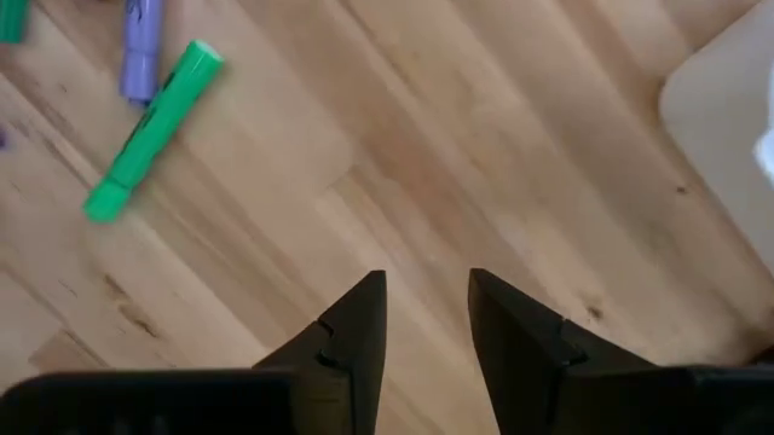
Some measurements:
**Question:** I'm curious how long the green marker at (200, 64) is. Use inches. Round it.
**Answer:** 5 inches

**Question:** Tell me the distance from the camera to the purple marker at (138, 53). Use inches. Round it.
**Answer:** 8 inches

